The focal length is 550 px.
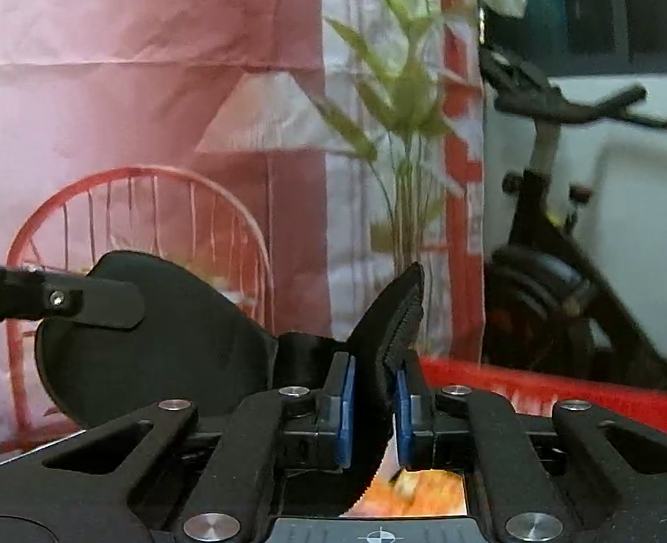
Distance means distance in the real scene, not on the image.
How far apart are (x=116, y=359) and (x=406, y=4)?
89.8 centimetres

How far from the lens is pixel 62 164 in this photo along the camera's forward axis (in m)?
0.633

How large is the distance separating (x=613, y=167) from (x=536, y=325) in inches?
18.29

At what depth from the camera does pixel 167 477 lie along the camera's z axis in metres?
0.076

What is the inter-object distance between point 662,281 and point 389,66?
2.736 feet

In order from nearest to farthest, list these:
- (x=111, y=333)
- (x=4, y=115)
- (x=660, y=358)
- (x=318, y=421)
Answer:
(x=318, y=421), (x=111, y=333), (x=4, y=115), (x=660, y=358)

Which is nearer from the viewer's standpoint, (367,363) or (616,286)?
(367,363)

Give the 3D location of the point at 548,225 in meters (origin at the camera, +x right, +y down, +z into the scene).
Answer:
(0.458, -0.094, 1.108)

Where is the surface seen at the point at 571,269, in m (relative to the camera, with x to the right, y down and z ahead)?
(0.505, 0.000, 1.089)

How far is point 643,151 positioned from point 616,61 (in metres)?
0.308

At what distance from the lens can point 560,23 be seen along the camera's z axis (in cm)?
143.1

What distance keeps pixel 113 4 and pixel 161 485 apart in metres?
0.722

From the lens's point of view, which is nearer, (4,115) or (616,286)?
(4,115)

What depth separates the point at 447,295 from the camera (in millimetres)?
1089

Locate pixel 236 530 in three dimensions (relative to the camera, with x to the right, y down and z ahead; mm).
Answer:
(-12, 30, 58)

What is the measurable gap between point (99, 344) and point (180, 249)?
56.5 cm

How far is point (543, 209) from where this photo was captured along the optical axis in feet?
3.643

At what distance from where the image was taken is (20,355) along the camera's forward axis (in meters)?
0.640

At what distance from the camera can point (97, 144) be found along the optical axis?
2.151 feet

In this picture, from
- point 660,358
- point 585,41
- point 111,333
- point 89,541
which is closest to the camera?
point 89,541

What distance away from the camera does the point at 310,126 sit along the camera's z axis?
84.6 centimetres

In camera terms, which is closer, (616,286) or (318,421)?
(318,421)

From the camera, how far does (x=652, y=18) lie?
115.4 centimetres
